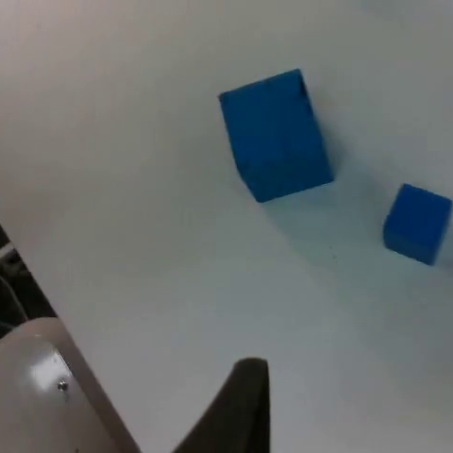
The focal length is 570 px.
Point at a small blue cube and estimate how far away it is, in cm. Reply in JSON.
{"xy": [419, 223], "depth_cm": 30.5}
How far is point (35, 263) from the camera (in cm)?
37.0
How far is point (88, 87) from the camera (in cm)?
40.9
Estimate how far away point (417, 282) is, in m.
0.33
